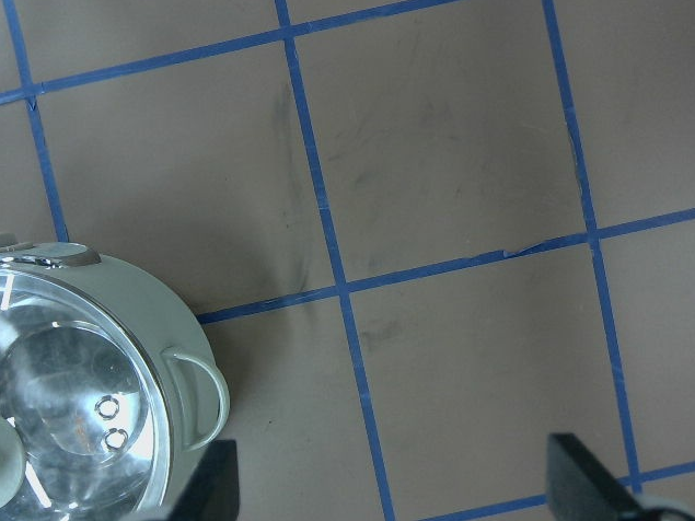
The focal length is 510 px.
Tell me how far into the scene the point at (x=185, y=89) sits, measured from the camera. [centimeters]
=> 45.7 cm
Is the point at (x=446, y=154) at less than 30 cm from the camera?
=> no
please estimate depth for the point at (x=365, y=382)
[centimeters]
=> 47.3 cm
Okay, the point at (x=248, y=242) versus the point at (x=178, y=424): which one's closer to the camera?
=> the point at (x=178, y=424)
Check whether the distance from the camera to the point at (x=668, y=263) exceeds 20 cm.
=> yes
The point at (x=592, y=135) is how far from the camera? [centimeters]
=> 45.3 cm
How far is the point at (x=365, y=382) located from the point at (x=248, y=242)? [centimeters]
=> 16.9 cm
